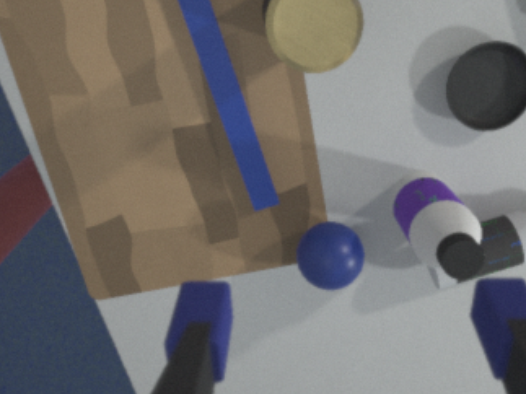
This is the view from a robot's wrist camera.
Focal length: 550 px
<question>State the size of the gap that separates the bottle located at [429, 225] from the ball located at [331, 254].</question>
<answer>0.034 metres</answer>
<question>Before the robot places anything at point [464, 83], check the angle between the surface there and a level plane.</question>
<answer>0 degrees</answer>
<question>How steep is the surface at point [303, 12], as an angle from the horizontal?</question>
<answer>0 degrees</answer>
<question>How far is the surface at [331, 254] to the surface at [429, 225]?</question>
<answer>0.081 metres</answer>
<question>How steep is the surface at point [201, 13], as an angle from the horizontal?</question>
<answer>1 degree</answer>
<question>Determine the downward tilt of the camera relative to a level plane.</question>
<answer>68 degrees</answer>
